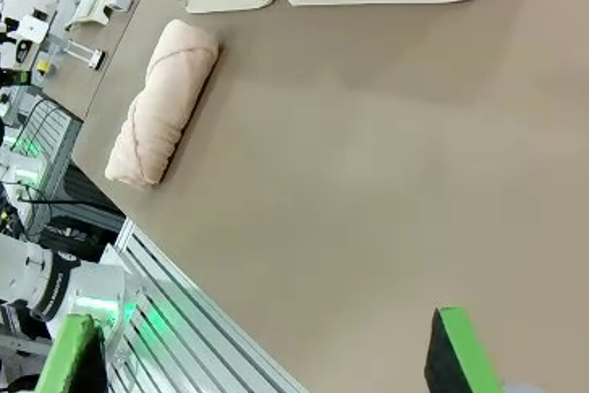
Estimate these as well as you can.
Prompt: Tell me the width of the white towel @ 183,57 in the real world.
(A) 7.1 cm
(B) 13.5 cm
(C) 47.9 cm
(D) 25.4 cm
Response: (A) 7.1 cm

Prompt: How much length does the white towel @ 183,57 have?
(A) 10.2 cm
(B) 21.2 cm
Response: (B) 21.2 cm

Prompt: Looking at this photo, what's the depth of the white towel @ 183,57?
(A) 31.0 cm
(B) 46.2 cm
(C) 68.8 cm
(D) 102.5 cm
Response: (C) 68.8 cm

